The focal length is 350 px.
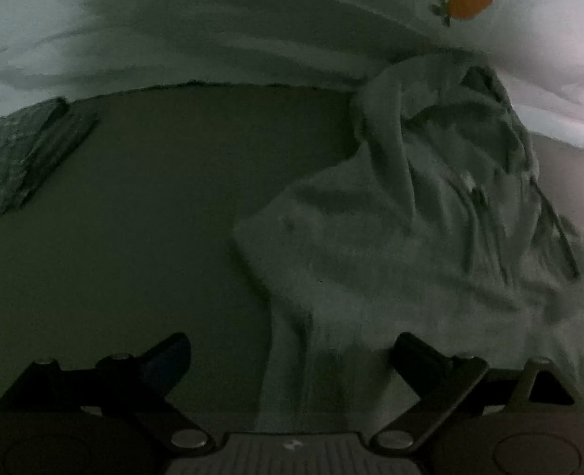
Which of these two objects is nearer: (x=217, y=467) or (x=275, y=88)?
(x=217, y=467)

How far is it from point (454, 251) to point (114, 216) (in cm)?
25.5

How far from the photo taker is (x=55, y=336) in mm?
181

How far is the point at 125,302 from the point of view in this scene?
0.20 metres

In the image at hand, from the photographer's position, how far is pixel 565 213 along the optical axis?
0.963 feet

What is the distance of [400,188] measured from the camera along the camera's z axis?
246 mm

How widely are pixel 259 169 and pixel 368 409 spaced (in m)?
0.21

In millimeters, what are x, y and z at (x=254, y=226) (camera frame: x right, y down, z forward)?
(-24, -7, 224)

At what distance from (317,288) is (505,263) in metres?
0.15

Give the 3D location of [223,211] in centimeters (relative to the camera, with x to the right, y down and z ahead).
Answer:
(-5.1, -2.0, 25.5)

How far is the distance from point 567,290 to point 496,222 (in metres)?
0.08

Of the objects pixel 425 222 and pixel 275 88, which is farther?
pixel 275 88

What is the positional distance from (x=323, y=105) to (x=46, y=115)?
0.998 feet

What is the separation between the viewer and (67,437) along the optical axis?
2.00 inches

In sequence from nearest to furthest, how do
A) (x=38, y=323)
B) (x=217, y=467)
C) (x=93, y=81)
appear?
(x=217, y=467)
(x=38, y=323)
(x=93, y=81)

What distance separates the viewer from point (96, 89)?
367 mm

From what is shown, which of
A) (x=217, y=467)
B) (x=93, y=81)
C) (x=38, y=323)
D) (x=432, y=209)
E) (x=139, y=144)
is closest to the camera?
(x=217, y=467)

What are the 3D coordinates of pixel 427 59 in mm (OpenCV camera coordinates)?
(148, -198, 327)

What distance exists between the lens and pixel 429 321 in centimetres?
18.4

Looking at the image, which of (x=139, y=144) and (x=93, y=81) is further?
(x=93, y=81)

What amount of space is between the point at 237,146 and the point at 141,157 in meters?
0.09

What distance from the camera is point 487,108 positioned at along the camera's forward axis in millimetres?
347

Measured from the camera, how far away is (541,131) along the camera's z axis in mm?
399
